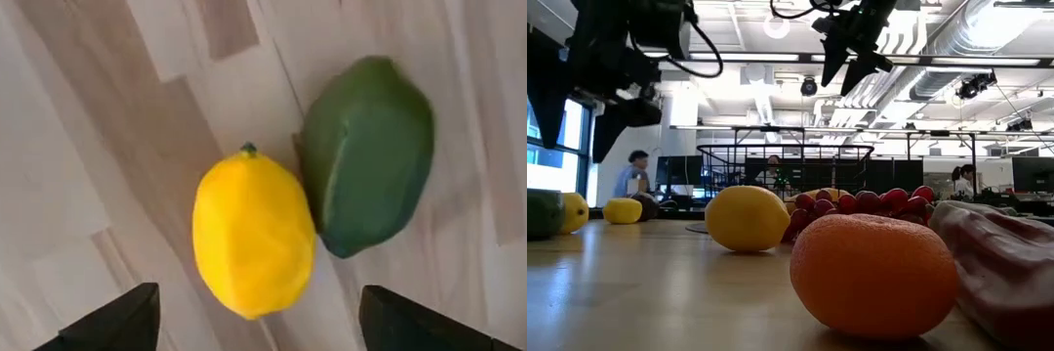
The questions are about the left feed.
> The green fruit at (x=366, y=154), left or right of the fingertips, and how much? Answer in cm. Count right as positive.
+3.8
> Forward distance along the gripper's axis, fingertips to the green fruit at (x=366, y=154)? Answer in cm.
5.4
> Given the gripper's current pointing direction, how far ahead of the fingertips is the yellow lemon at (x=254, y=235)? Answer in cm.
4.6
